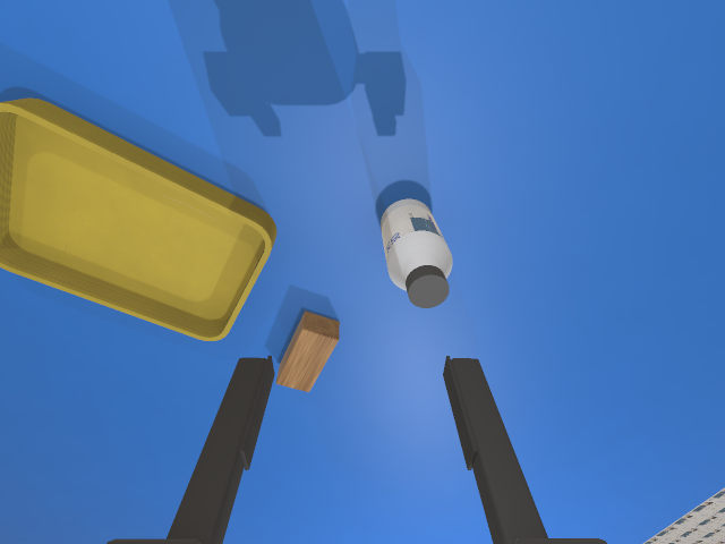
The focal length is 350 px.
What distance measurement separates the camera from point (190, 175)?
0.310 meters

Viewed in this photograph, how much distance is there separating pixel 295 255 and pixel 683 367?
1.803 ft

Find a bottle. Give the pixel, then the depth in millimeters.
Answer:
(416, 253), 260 millimeters

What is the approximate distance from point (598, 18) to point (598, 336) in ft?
1.145

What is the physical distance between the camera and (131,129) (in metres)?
0.291

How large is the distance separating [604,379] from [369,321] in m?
0.352

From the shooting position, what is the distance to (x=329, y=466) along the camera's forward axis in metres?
0.590

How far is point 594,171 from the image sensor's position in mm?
323

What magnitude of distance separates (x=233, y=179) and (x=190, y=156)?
39 millimetres

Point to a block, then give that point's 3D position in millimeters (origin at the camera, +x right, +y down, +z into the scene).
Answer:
(308, 351), at (-61, 91, 395)

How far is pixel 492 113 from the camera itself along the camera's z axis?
293 mm

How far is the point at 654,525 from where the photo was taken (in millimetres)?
767

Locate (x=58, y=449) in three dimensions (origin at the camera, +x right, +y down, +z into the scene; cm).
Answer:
(-47.2, 27.5, 53.7)

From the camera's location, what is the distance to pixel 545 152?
0.312m

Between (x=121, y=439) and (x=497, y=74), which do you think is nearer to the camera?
(x=497, y=74)

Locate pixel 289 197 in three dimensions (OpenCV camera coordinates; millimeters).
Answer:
(-69, -70, 328)

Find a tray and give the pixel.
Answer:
(124,223)

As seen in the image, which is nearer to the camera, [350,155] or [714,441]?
[350,155]

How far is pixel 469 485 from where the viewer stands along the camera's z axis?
642mm

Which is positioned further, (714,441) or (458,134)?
(714,441)
